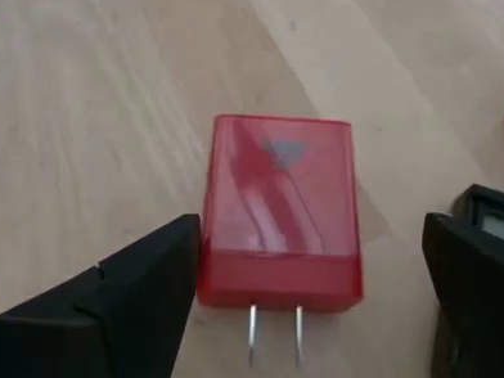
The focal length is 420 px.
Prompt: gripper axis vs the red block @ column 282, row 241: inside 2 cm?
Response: yep

